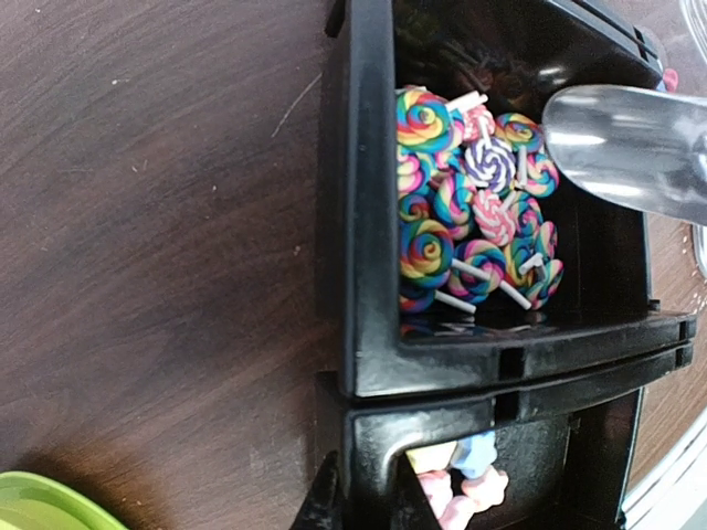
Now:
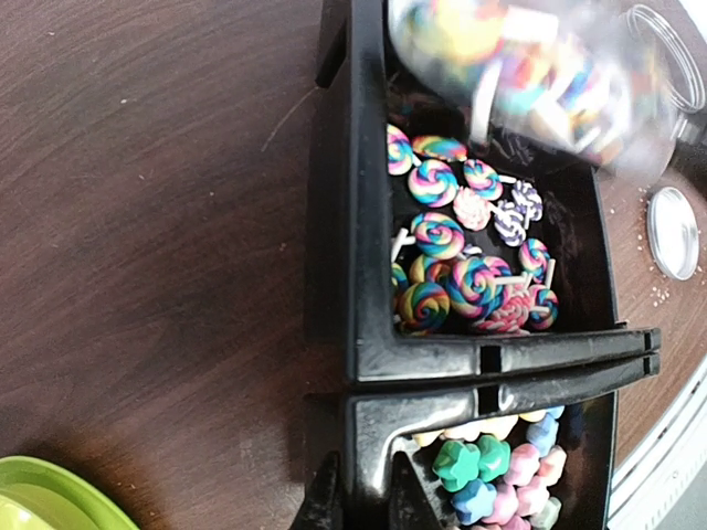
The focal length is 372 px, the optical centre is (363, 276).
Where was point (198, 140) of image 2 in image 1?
[198, 125]
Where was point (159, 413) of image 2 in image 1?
[163, 431]
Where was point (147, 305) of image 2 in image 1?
[145, 316]
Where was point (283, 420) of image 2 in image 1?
[297, 441]
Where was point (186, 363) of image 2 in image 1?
[189, 380]
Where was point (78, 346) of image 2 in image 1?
[74, 358]
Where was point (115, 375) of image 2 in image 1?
[114, 391]
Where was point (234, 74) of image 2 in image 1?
[240, 47]
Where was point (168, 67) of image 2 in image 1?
[164, 41]
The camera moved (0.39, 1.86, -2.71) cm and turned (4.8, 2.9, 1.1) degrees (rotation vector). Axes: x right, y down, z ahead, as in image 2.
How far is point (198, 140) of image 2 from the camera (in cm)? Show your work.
Same point in image 1: (198, 125)
Lens distortion: too large to triangulate
Estimated depth ≈ 18.9 cm
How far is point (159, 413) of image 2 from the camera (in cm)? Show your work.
Same point in image 1: (163, 431)
Lens distortion: too large to triangulate
Estimated depth ≈ 17.3 cm
